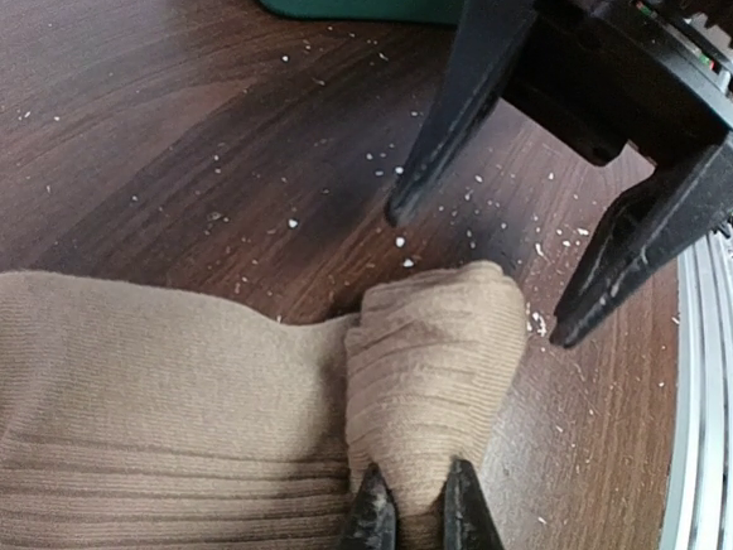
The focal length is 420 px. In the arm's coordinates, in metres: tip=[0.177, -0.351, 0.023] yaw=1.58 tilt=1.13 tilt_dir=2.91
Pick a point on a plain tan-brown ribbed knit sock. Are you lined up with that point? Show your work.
Plain tan-brown ribbed knit sock: at (174, 420)
Where the gripper would land if lowered vertically: (419, 478)
Gap right in the image ≈ -0.060 m
Gap up in the image ≈ 0.007 m
Image right, in the arm's axes = (cos(yaw), sin(yaw)) = (cos(1.58), sin(1.58)) = (-0.009, 1.000)
Image up, in the arm's axes = (-sin(yaw), cos(yaw)) = (-1.000, -0.009)
Move = gap right × image right + gap up × image up = -0.060 × (-0.009, 1.000) + 0.007 × (-1.000, -0.009) = (-0.006, -0.060) m
Target = tip + move = (0.177, -0.351) + (-0.006, -0.060) = (0.171, -0.411) m
Distance to move = √((-0.006)² + (-0.060)²) = 0.060 m
Lined up (within 0.02 m)? 0.060 ≥ 0.02, so no
